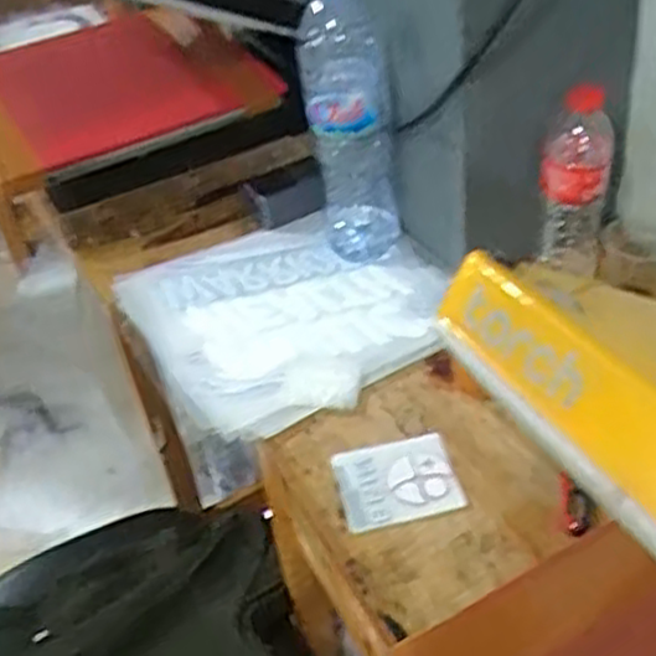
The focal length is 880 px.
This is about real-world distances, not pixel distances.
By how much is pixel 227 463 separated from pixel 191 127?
670 mm

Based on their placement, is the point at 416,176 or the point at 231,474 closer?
the point at 416,176

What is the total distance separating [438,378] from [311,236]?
27.1 centimetres

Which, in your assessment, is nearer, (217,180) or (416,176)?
(416,176)

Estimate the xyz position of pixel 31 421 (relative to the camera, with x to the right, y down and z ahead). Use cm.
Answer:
(-68.0, 21.4, 206.6)

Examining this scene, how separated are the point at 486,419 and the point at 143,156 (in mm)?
561

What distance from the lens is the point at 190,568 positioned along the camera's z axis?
1.088 meters

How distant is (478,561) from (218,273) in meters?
0.479

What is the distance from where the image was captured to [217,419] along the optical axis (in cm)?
85.8

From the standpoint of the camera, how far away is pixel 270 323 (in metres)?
0.955

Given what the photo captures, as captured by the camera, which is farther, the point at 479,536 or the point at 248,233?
the point at 248,233

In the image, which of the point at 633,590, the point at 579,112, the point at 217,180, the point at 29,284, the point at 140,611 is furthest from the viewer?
the point at 29,284

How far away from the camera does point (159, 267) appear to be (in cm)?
105.0

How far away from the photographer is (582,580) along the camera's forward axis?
0.510 m

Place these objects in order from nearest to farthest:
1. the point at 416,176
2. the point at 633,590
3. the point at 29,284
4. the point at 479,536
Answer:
the point at 633,590, the point at 479,536, the point at 416,176, the point at 29,284

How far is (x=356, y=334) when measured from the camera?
36.61 inches

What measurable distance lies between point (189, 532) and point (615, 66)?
746mm

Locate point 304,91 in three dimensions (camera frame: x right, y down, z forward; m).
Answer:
(-0.024, -0.238, 0.886)

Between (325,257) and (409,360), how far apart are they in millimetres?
198

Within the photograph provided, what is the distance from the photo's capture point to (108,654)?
1.036 m

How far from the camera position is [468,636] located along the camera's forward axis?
1.702 feet

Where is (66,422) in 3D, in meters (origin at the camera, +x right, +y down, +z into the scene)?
(-0.595, 0.214, 2.042)

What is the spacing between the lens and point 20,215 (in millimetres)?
2206
